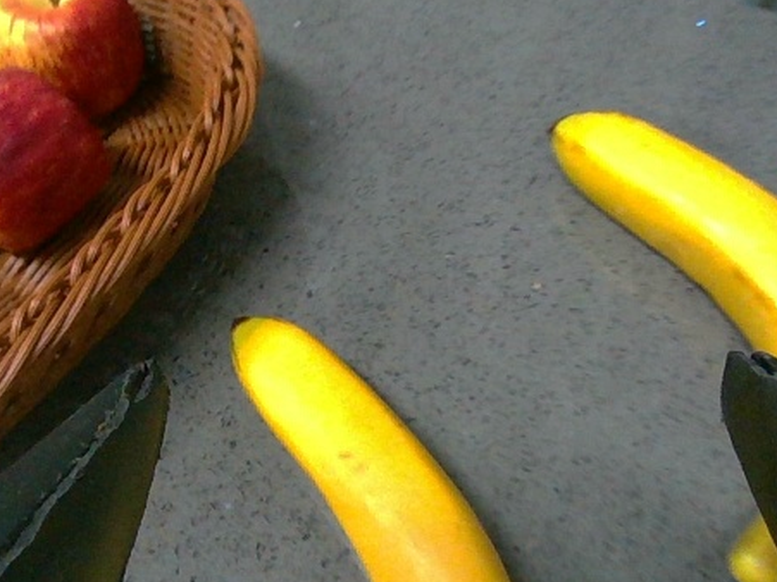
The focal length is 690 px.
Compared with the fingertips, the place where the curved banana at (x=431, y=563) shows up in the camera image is lower.
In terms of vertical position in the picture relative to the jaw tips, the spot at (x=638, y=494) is further down.
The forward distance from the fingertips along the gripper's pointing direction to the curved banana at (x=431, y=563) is 3.7 cm.
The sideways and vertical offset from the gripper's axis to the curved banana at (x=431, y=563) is 1.0 cm right and 10.2 cm down.
